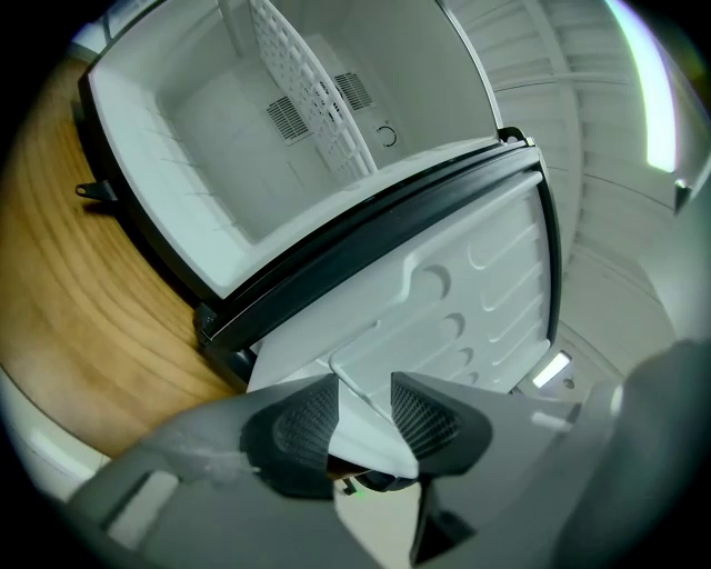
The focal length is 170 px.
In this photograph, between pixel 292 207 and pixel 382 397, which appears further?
pixel 292 207

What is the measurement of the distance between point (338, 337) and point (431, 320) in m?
0.11

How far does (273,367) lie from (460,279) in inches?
7.08

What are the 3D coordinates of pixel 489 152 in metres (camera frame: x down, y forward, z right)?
(-0.142, 0.120, 0.134)

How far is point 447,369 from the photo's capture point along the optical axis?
7.36 inches

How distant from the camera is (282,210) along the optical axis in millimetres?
301

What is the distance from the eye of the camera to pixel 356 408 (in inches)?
6.93

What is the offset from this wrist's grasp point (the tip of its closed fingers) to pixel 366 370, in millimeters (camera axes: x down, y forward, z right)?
(31, 53, -3)

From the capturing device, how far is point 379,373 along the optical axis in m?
0.17

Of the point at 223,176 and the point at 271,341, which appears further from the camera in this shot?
the point at 223,176

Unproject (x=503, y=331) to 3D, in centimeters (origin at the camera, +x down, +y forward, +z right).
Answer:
(6.1, 19.3, 20.2)

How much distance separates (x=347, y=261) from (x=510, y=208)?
191mm

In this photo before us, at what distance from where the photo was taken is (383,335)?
0.15m

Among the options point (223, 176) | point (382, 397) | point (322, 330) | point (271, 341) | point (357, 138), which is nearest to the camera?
point (322, 330)

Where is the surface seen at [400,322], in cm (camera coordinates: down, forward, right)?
(3.2, 15.3, 3.6)

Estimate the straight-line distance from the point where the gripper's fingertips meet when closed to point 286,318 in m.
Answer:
0.07

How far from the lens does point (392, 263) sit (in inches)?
4.46

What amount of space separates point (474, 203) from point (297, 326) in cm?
17.7

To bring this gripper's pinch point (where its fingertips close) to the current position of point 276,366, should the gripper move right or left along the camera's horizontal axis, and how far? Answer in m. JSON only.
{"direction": "left", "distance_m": 0.070}

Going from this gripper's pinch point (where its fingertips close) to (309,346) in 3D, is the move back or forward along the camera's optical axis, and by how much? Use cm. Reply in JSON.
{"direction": "back", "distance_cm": 2.1}

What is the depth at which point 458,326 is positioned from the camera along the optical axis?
169mm

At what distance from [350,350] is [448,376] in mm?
143

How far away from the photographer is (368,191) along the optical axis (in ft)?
0.49

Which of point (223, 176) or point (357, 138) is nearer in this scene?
point (357, 138)

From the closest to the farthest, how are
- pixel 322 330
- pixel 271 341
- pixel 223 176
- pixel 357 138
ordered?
pixel 322 330 → pixel 271 341 → pixel 357 138 → pixel 223 176

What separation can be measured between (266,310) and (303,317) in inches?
1.21

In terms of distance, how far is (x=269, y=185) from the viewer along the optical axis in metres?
0.27
